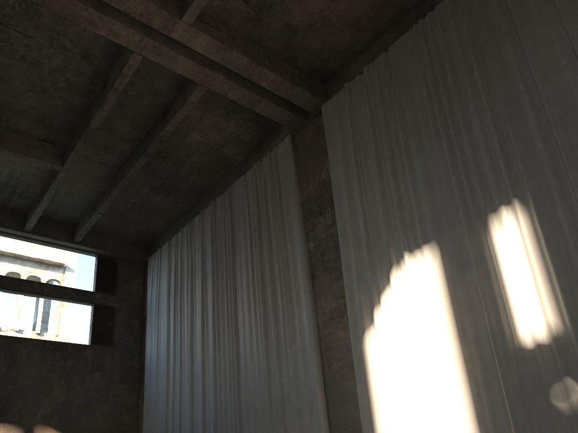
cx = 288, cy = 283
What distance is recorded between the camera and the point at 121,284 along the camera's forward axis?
16760 millimetres

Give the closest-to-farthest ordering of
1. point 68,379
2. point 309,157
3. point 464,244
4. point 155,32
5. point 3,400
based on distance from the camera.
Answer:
point 464,244 → point 155,32 → point 309,157 → point 3,400 → point 68,379

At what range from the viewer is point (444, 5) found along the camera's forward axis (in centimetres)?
868

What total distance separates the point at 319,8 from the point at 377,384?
279 inches

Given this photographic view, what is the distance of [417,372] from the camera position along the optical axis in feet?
25.3

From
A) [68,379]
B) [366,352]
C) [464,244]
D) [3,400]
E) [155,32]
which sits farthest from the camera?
[68,379]

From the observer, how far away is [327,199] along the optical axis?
34.2 ft

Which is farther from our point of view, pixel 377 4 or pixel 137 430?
pixel 137 430

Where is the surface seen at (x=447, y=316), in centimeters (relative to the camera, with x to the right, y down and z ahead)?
(237, 49, 744)

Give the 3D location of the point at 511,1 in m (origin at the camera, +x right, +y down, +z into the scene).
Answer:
(3.41, -4.34, 7.62)

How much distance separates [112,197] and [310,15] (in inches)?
287

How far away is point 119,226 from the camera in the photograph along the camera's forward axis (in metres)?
16.2

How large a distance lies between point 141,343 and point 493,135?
41.8 ft

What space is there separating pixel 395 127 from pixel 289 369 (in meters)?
5.09

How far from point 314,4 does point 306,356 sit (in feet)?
22.0

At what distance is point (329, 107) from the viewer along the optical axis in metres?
10.7

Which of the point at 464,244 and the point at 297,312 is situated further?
the point at 297,312

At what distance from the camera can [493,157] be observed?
24.2 ft

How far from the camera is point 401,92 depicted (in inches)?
358

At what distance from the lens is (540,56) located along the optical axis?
7.08 metres

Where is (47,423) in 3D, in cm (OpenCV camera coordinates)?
(-674, 390, 1383)

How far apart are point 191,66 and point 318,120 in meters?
3.01

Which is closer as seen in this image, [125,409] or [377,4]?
[377,4]
